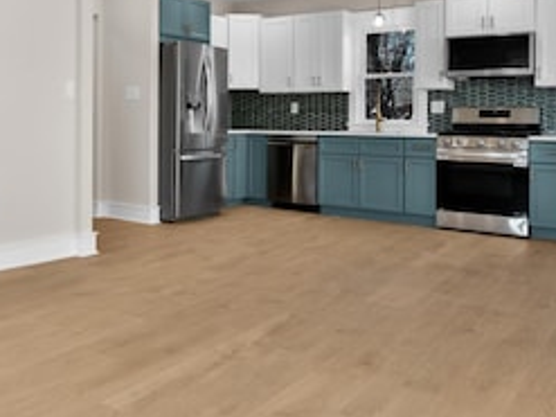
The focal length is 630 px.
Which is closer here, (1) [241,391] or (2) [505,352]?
(1) [241,391]

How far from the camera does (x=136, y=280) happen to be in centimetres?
400

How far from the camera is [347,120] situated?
24.6 ft

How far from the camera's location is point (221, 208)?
270 inches

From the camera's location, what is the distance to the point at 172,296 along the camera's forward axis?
372cm

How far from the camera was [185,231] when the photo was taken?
5.72m

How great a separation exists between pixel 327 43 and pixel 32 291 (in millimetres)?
4768

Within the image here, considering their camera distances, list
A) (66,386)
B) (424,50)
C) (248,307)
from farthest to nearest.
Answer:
(424,50), (248,307), (66,386)

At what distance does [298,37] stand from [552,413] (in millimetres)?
5500

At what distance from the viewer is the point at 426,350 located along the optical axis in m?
3.20

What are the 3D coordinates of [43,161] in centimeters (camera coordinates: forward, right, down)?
(431, -170, -33)

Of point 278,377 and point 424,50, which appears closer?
point 278,377

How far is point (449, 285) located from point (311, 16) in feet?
12.9

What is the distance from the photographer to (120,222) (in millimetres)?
6015

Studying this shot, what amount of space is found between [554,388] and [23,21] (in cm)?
358

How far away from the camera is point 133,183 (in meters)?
6.01

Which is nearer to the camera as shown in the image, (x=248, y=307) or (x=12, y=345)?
(x=12, y=345)

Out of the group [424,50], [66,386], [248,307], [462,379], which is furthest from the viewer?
[424,50]

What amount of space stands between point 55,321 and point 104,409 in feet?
3.29

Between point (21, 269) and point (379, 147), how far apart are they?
3.97 metres

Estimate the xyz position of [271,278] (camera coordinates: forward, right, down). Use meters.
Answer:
(4.29, -0.09, 0.43)

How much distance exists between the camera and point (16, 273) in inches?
157

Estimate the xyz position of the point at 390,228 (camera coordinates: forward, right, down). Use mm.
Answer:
(6521, 981, 150)
